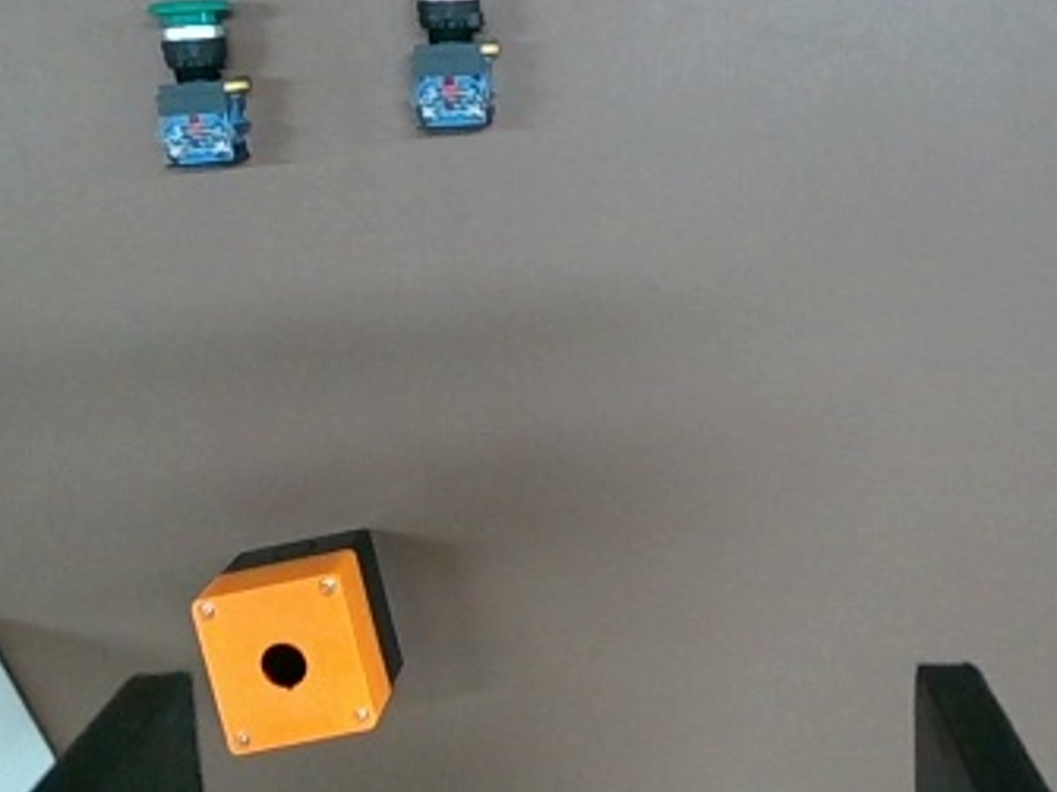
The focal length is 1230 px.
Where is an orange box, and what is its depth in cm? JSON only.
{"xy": [298, 635], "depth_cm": 56.6}
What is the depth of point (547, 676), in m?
0.63
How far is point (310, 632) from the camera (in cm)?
56.6
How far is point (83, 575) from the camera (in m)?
0.63
